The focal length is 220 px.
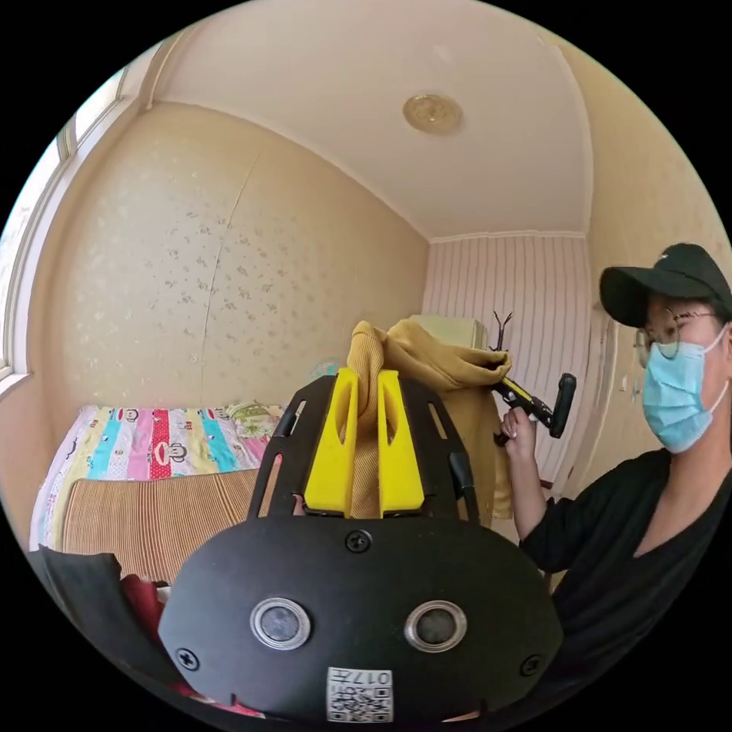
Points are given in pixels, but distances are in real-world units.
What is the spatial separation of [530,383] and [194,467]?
109.49 inches

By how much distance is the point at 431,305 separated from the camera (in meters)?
2.699

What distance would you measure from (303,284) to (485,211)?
2.184 m

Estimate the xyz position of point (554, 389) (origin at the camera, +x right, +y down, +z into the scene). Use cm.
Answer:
(195.7, 23.1, 173.5)

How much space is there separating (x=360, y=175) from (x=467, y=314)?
195.4 cm

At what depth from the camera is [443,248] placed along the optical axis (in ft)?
8.595

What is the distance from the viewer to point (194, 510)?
1.624 feet

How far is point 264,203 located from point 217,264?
1.927 feet

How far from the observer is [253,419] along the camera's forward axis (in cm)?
123.1

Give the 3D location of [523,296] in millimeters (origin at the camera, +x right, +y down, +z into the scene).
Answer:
(1756, -789, 1987)

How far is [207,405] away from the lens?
125.6 centimetres

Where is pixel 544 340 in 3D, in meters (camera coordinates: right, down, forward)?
(1.888, -0.284, 1.827)

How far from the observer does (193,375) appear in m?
1.173

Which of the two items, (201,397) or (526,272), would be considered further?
(526,272)

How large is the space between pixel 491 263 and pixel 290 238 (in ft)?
7.413

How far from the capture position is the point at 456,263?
2506mm

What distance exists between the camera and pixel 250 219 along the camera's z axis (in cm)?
121.7

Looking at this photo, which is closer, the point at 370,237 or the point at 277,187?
the point at 277,187

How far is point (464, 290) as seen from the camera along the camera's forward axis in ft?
7.957

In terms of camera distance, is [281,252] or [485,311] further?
[485,311]

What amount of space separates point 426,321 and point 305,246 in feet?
5.028
